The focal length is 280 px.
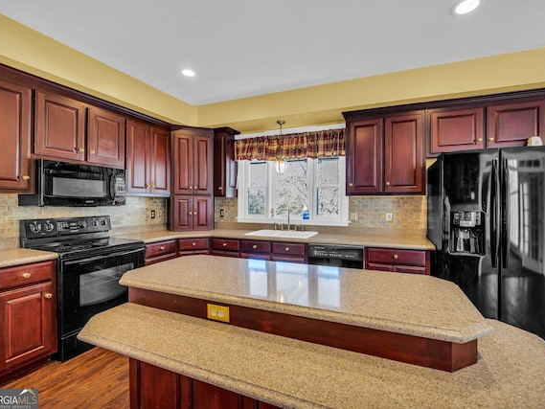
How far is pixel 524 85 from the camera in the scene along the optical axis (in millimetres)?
2374

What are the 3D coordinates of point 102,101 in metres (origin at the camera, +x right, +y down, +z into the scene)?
(-1.70, -1.03, 2.92)

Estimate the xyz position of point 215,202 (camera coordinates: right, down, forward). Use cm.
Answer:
(-84, -3, 428)

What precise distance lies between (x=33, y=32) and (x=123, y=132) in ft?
3.65

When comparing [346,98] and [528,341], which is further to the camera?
[346,98]

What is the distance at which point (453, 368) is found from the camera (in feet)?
2.79

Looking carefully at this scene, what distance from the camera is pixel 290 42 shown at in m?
2.32

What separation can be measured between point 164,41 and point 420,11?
1948 mm

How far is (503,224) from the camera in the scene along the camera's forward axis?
82.3 inches

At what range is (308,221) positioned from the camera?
3708 mm

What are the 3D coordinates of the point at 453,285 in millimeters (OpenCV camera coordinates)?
(844, 380, 1294)

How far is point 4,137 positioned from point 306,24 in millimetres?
2460

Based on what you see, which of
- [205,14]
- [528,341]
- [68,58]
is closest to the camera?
[528,341]

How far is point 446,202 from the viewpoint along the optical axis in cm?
232

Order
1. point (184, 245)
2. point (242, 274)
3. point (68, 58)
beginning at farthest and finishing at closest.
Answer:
point (184, 245), point (68, 58), point (242, 274)

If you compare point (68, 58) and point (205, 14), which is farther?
point (68, 58)

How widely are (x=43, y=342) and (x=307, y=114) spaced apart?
3159 millimetres

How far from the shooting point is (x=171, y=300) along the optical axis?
1333 millimetres

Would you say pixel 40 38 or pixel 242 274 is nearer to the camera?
pixel 242 274

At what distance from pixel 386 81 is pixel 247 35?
1.47 metres

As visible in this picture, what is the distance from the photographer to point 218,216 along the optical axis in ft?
14.0

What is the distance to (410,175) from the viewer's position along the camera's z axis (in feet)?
9.52

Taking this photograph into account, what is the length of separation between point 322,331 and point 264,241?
89.6 inches
